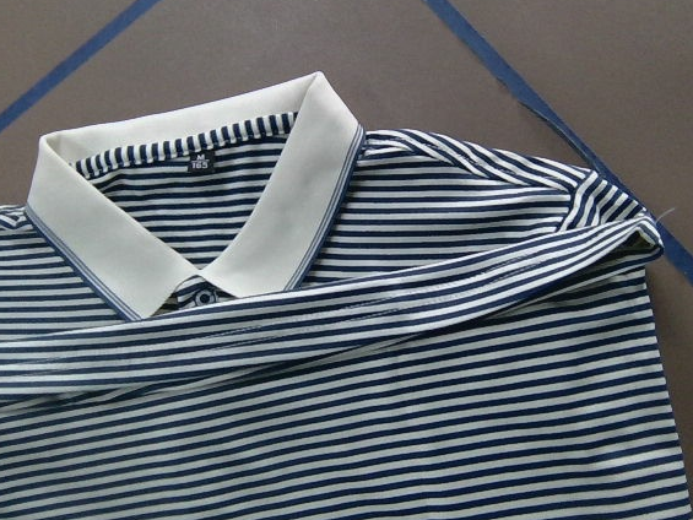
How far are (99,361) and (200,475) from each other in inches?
3.08

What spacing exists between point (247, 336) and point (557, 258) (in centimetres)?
15.6

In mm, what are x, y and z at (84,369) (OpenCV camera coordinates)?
(-136, 57, 296)

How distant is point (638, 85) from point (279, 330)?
0.227m

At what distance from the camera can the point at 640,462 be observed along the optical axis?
255 mm

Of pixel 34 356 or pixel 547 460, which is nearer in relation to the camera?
pixel 547 460

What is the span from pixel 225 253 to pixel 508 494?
0.187 m

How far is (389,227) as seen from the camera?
11.75 inches

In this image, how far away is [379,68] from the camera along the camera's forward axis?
31.7cm

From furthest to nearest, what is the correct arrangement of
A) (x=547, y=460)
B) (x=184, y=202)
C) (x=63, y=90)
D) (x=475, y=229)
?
(x=63, y=90)
(x=184, y=202)
(x=475, y=229)
(x=547, y=460)

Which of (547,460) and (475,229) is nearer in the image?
(547,460)

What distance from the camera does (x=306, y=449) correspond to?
0.932ft

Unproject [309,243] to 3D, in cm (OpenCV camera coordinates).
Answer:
(-2.0, -0.9, 30.4)

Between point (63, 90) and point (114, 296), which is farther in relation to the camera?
point (63, 90)

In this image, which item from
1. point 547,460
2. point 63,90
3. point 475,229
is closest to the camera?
point 547,460

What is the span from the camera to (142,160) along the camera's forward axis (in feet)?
1.044

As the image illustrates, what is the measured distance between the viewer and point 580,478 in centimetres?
26.0

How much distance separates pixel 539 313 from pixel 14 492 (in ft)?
0.940

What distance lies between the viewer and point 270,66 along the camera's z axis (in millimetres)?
325

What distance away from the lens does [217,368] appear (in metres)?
0.288

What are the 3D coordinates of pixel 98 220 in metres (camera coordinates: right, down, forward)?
(-0.135, -0.022, 0.313)

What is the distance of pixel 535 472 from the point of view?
265mm

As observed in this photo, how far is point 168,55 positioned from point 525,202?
220 millimetres
